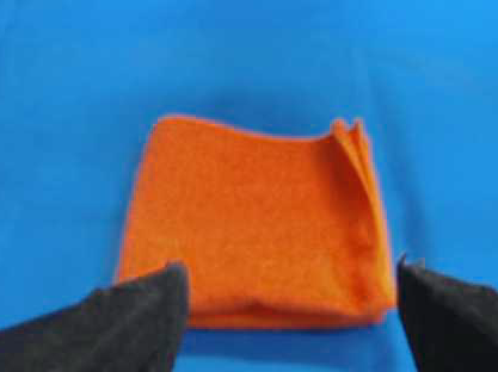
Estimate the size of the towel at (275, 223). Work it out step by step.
Actual span ≈ 14.8 cm
Opposite edges: (127, 220), (386, 226)
Apparent span = sqrt((386 - 127)^2 + (226 - 220)^2) = 259 px
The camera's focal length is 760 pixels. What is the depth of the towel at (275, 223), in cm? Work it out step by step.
Distance = focal length * actual span / apparent span = 760 * 14.8 / 259 = 43.4 cm
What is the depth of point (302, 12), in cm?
61.0
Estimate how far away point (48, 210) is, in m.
0.456
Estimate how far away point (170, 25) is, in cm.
59.4
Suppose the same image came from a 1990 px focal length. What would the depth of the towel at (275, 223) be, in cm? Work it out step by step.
Distance = focal length * actual span / apparent span = 1990 * 14.8 / 259 = 113.7 cm
